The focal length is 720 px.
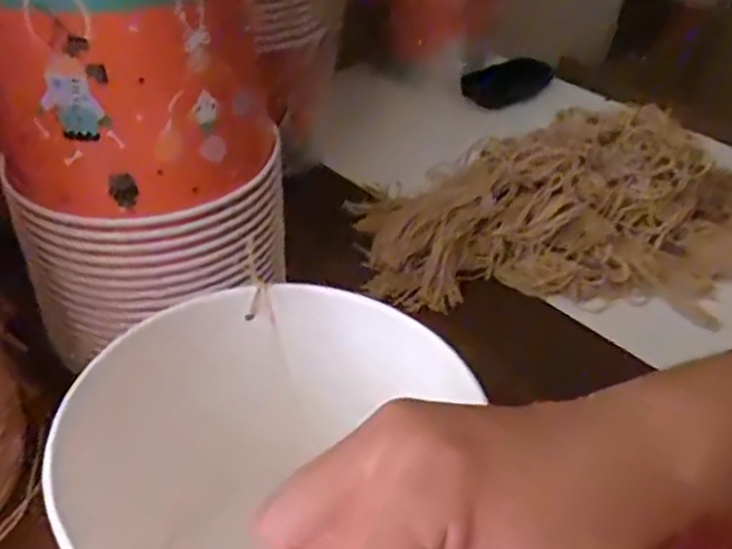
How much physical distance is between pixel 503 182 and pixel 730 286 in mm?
190

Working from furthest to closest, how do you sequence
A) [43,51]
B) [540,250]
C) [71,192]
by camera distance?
[540,250]
[71,192]
[43,51]

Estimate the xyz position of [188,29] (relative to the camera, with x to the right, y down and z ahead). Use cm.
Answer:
(-8.4, -11.6, 33.7)

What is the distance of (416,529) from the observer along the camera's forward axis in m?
0.177

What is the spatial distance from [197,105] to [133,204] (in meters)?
0.061

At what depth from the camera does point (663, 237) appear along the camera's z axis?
1.850 ft

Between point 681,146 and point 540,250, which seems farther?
point 681,146

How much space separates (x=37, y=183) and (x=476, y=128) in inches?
21.62

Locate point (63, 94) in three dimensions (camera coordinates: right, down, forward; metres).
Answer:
(-0.144, -0.086, 0.336)

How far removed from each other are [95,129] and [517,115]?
575mm

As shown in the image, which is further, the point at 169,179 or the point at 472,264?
the point at 472,264

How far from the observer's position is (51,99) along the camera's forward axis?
1.107 ft

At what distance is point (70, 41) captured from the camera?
1.058 feet

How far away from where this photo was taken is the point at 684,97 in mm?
773

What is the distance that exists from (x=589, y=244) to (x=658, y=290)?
0.200 ft

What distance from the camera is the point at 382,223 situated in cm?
57.3

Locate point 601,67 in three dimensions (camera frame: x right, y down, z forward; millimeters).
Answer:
(250, -221, 775)

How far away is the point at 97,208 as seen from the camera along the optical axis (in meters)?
0.366

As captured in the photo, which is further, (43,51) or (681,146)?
(681,146)

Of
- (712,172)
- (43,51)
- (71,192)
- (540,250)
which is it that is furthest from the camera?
(712,172)

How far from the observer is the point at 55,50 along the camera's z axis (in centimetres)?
32.5

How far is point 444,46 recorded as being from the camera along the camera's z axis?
75.3 centimetres

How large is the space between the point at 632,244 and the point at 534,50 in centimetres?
32.1
